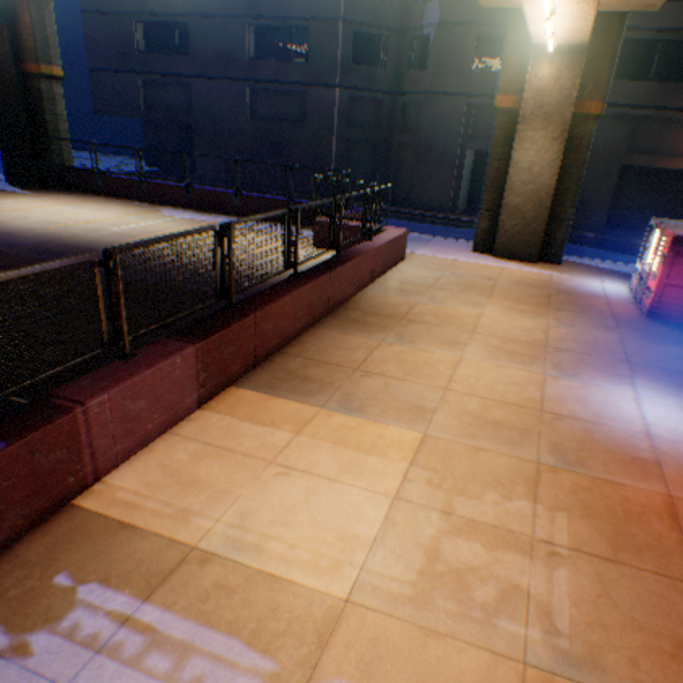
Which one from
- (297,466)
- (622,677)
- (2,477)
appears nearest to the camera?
(622,677)

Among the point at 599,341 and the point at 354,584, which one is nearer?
the point at 354,584

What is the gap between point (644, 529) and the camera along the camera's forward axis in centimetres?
537

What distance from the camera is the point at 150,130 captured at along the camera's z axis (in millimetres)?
39521

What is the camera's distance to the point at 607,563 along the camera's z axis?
16.0 ft

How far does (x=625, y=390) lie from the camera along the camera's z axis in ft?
28.6

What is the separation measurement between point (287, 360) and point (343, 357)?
3.23ft

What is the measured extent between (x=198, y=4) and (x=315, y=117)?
29.4 ft

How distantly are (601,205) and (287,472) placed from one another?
86.2 feet

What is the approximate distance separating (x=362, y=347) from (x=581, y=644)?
20.7 ft

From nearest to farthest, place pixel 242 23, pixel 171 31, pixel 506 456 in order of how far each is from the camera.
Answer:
pixel 506 456 → pixel 242 23 → pixel 171 31

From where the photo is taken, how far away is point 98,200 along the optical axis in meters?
23.1

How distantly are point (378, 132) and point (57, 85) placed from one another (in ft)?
53.5

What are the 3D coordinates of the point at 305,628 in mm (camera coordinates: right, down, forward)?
(-284, 2316, 3997)

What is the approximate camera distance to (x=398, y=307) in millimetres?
12111

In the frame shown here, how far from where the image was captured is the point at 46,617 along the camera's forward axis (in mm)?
3963

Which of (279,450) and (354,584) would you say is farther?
(279,450)

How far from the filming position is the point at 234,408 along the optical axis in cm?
723

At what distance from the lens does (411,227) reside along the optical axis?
25247 mm

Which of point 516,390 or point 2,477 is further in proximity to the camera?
point 516,390

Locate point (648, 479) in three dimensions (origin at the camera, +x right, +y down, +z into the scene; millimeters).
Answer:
(3836, 1742, 6261)

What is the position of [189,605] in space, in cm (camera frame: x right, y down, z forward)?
(-125, 219, 414)

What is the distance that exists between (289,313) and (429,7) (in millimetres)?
24804
